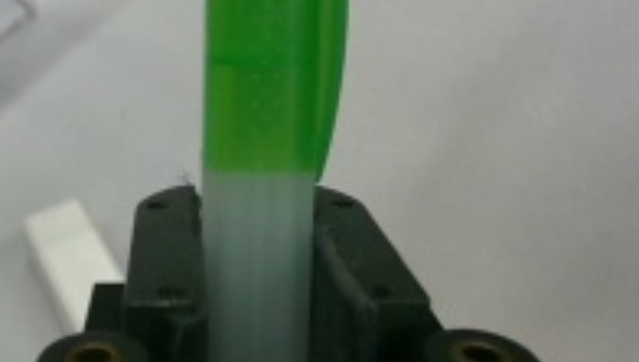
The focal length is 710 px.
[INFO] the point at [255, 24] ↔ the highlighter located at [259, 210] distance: 0.02 meters
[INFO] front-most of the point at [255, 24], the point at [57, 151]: the point at [255, 24]
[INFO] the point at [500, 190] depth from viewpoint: 0.27 meters
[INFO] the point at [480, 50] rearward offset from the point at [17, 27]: 0.05 meters
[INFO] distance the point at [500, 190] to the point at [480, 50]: 0.07 meters
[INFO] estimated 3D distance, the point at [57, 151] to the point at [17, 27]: 0.06 meters
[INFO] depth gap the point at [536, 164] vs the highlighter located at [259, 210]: 0.19 meters
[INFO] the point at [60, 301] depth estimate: 0.18 meters
